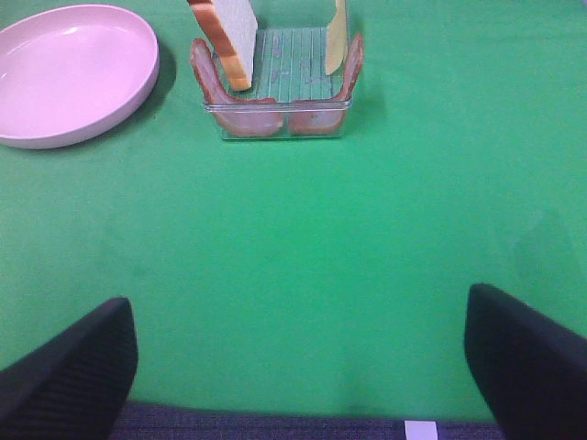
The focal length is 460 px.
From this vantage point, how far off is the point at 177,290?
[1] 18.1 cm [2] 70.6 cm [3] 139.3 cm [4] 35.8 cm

4

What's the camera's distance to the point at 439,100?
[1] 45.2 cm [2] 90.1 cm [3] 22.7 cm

1

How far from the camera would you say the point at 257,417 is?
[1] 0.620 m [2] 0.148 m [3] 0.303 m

3

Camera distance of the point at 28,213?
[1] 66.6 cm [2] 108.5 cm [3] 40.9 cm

3

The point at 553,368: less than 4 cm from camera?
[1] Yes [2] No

2

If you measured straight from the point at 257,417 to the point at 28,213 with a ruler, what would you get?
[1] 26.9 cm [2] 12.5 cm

1

